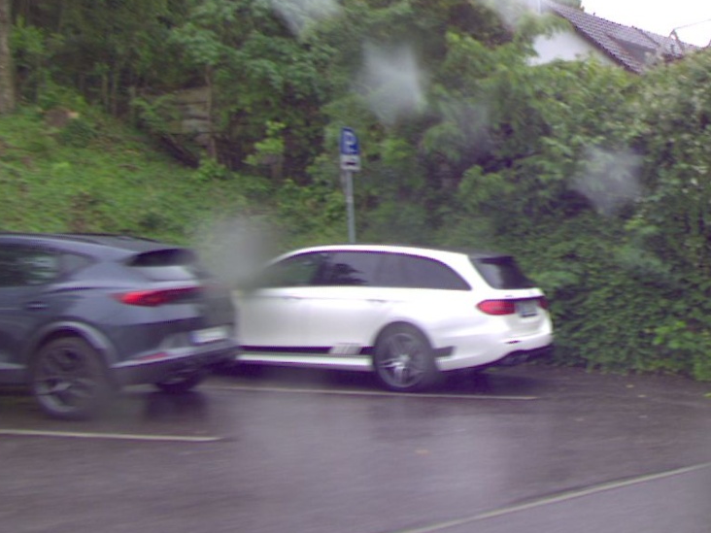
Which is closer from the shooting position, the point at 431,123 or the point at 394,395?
the point at 394,395

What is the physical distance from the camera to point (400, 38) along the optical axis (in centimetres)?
1429

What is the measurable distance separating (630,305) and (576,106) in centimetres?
277

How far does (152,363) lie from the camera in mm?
8450

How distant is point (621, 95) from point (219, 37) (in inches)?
431

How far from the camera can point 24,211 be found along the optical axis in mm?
17096

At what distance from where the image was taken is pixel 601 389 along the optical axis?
947 cm

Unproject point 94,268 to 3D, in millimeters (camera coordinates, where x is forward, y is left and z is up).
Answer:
(8652, 2160, -10)

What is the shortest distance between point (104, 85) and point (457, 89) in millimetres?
13406

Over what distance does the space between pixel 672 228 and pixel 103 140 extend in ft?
45.7

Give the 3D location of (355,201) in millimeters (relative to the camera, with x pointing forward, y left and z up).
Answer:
(16154, -40, 1045)

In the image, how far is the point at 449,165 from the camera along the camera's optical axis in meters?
17.7

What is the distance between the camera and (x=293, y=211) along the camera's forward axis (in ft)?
60.5

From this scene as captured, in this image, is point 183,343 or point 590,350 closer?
point 183,343

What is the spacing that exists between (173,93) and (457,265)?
15273 mm

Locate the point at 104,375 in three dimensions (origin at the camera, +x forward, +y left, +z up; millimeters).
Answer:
(8454, 2031, -862)

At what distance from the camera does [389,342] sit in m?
9.89

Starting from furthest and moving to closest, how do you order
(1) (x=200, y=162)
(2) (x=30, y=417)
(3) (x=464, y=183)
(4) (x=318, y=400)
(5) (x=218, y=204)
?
1. (1) (x=200, y=162)
2. (5) (x=218, y=204)
3. (3) (x=464, y=183)
4. (4) (x=318, y=400)
5. (2) (x=30, y=417)

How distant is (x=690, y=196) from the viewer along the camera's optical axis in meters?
11.1

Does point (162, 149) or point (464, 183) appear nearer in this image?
point (464, 183)

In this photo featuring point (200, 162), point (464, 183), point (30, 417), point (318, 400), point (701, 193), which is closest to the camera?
point (30, 417)

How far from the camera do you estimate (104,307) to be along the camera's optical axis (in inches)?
335

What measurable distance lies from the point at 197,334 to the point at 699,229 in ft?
20.0
